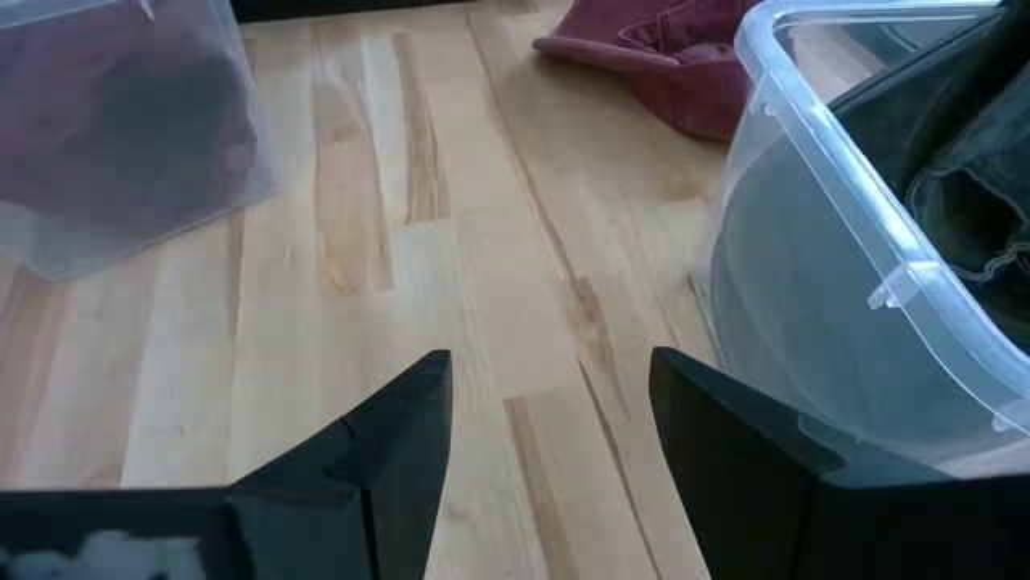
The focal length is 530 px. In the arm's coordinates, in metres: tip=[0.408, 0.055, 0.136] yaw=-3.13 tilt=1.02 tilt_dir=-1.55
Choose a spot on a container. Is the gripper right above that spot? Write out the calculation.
Container: at (134, 158)
Where the gripper would land: (545, 544)
Offset right in the picture ~ -0.211 m
Offset up in the picture ~ 0.170 m
Picture right, in the arm's axes = (cos(yaw), sin(yaw)) = (cos(-3.13), sin(-3.13)) = (-1.000, -0.012)
Picture up, in the arm's axes = (-sin(yaw), cos(yaw)) = (0.012, -1.000)
Move = offset right * picture right + offset up * picture up = -0.211 * (-1.000, -0.012) + 0.170 * (0.012, -1.000) = (0.213, -0.167) m
Target = tip + move = (0.408, 0.055) + (0.213, -0.167) = (0.621, -0.112) m
Length of the move = sqrt(0.213**2 + (-0.167)**2) = 0.271 m
Lined up (within 0.02 m)? 0.271 >= 0.02, so no
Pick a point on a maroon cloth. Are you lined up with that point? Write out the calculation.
Maroon cloth: at (660, 41)
Where the gripper would land: (545, 544)
Offset right in the picture ~ 0.109 m
Offset up in the picture ~ 0.374 m
Picture right, in the arm's axes = (cos(yaw), sin(yaw)) = (cos(-3.13), sin(-3.13)) = (-1.000, -0.012)
Picture up, in the arm's axes = (-sin(yaw), cos(yaw)) = (0.012, -1.000)
Move = offset right * picture right + offset up * picture up = 0.109 * (-1.000, -0.012) + 0.374 * (0.012, -1.000) = (-0.105, -0.375) m
Target = tip + move = (0.408, 0.055) + (-0.105, -0.375) = (0.303, -0.320) m
Length of the move = sqrt((-0.105)**2 + (-0.375)**2) = 0.389 m
Lined up (within 0.02 m)? 0.389 >= 0.02, so no
